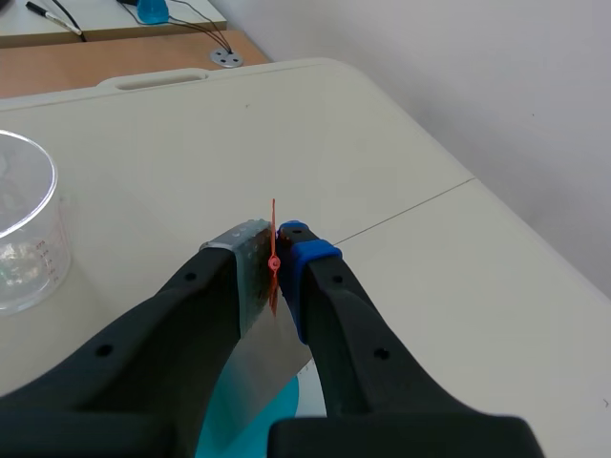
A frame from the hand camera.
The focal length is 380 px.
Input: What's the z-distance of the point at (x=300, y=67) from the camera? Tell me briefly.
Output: Around 49 cm.
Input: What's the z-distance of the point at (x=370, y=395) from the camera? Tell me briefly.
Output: Around 6 cm.
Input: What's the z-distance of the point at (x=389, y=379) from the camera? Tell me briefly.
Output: Around 6 cm.
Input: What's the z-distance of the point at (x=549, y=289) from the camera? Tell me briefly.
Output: Around 37 cm.
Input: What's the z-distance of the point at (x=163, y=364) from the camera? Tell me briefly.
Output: Around 7 cm.
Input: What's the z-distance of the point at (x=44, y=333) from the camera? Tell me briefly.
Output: Around 24 cm.
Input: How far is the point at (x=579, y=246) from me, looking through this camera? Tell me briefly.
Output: Roughly 50 cm from the viewpoint.
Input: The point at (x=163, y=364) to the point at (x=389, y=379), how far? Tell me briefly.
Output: Roughly 4 cm.
